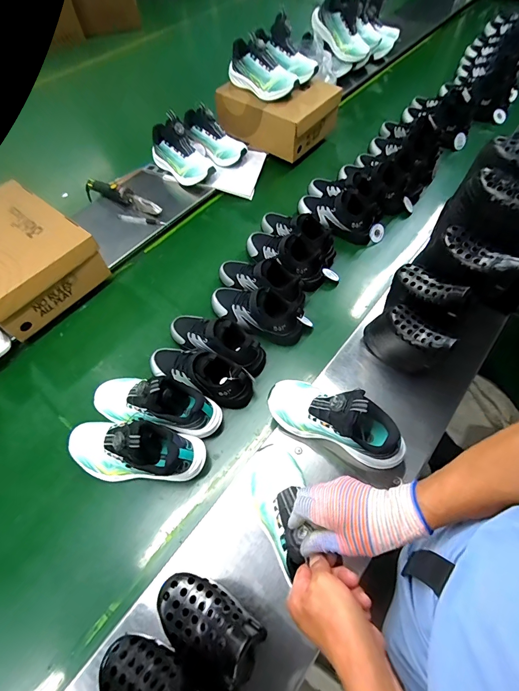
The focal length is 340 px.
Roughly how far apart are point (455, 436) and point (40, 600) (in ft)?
4.156

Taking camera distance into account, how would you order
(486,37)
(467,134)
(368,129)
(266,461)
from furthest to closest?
(486,37)
(368,129)
(467,134)
(266,461)

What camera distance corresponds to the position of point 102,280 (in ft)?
2.656

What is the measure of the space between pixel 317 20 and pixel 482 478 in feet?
4.852

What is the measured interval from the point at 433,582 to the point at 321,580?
112 mm

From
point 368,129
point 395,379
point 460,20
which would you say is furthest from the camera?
point 460,20

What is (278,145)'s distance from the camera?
102.6cm

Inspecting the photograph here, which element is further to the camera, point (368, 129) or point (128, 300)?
point (368, 129)

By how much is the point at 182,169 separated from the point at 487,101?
999mm

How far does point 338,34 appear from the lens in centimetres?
115.1

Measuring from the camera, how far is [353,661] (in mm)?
309

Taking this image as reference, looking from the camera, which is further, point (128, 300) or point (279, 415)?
point (128, 300)

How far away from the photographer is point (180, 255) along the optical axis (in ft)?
2.868

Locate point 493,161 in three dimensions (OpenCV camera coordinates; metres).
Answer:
(0.418, -0.328, 0.606)

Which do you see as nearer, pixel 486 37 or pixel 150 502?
pixel 150 502

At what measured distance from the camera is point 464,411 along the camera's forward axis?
3.902 ft

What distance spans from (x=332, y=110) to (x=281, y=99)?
0.158m

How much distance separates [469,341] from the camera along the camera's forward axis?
0.674 m

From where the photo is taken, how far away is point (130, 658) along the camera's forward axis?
36.5 centimetres

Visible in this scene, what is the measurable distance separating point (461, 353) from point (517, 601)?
1.667 feet

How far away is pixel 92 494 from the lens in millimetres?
602

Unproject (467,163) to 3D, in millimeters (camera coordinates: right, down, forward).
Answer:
(661, -579, 1082)

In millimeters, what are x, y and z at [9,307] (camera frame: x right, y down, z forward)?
(-485, -74, 659)
